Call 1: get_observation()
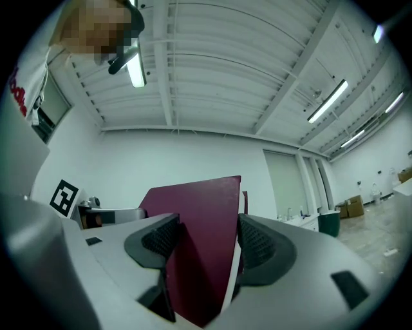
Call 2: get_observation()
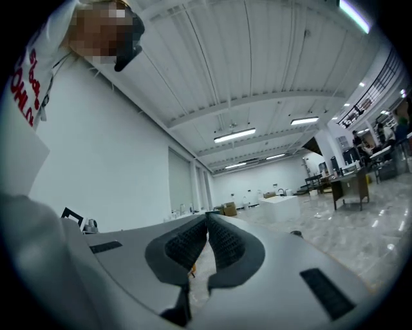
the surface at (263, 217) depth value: 9.9 ft
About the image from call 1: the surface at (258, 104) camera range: 5.1 ft
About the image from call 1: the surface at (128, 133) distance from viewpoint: 5.9 ft
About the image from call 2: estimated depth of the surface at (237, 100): 5.9 ft
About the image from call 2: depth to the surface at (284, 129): 10.0 ft
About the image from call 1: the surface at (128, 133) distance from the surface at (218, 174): 7.4 ft
